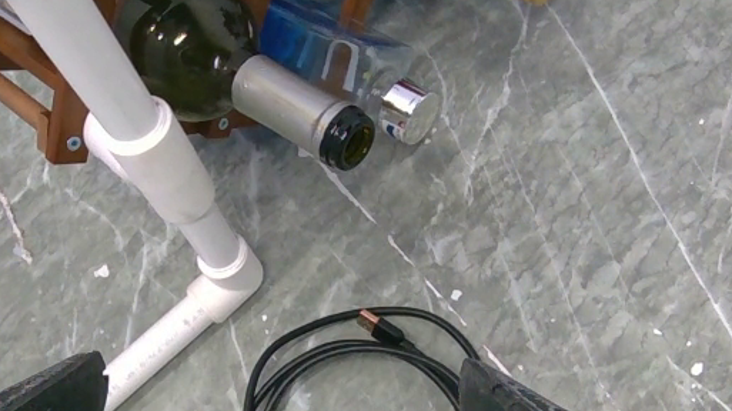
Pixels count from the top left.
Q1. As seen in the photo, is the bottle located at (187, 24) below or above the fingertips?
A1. above

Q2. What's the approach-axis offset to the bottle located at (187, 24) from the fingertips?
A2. 0.215m

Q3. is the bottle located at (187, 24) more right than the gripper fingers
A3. no

